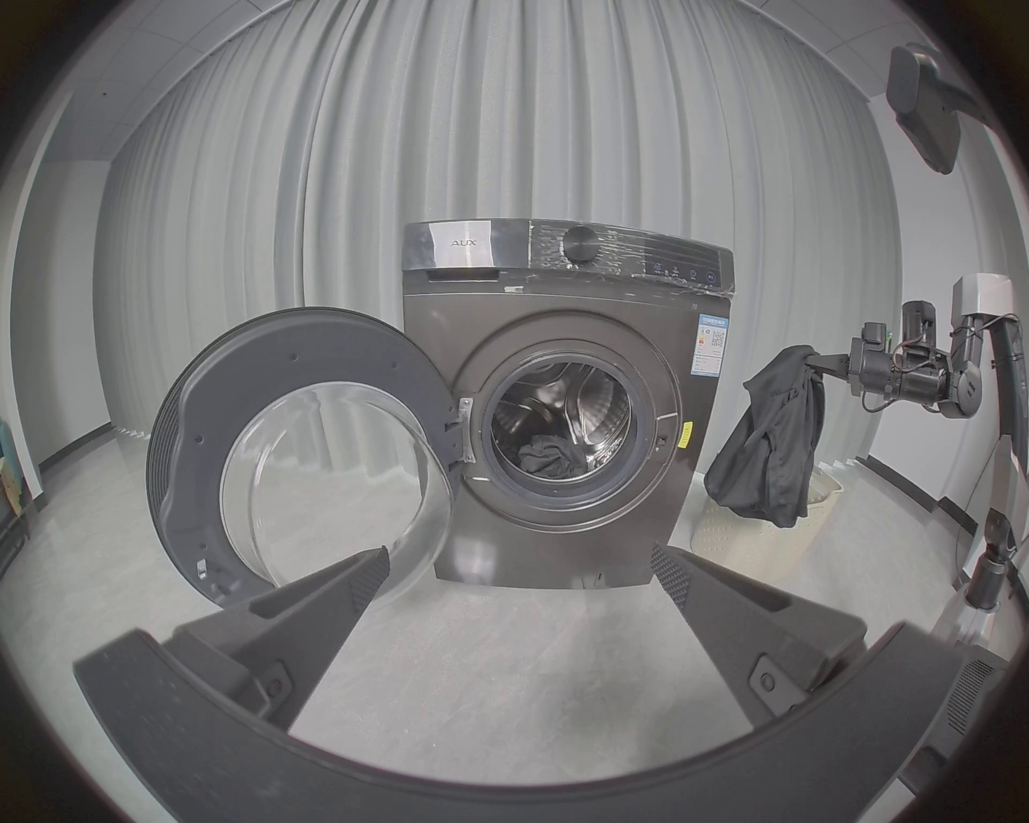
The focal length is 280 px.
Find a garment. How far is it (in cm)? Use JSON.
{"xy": [548, 455], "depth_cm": 66.7}
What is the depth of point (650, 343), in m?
0.450
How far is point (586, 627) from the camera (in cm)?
56.7
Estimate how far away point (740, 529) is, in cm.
55.0
